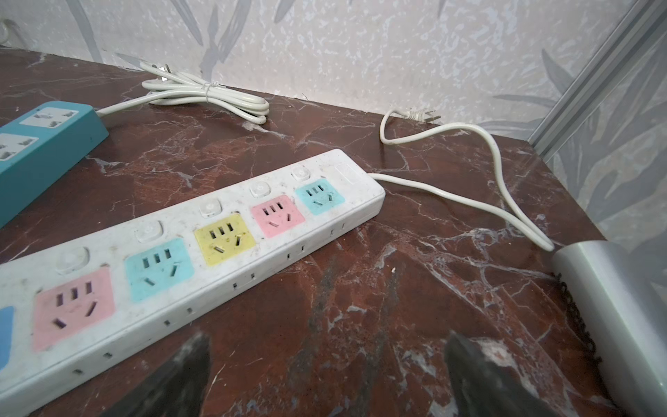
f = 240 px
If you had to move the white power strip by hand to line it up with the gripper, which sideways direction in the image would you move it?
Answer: right
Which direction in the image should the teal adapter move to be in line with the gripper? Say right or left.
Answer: right
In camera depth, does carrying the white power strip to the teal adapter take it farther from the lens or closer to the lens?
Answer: farther
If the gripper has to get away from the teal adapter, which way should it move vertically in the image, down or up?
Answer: down
